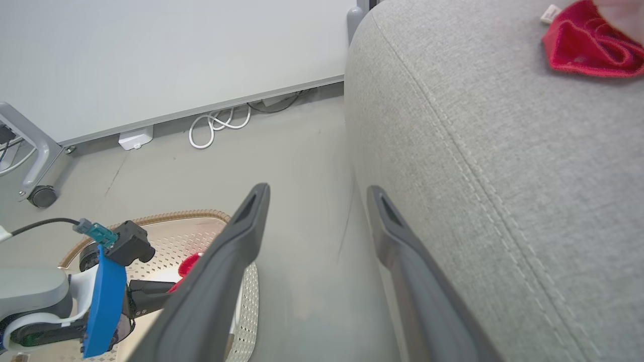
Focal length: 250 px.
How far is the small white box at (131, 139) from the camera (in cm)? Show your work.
Physical size ≈ 10.1 cm
Edge pixels: (119, 143), (152, 134)
Size in the image = √((152 - 119)² + (143 - 134)²) = 34 px
Distance from the camera = focal length × physical size / size in the image = 250 × 10.1 / 34 = 74.3 cm
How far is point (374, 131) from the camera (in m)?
0.246
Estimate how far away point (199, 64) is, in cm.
61.3
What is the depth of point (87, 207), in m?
0.635
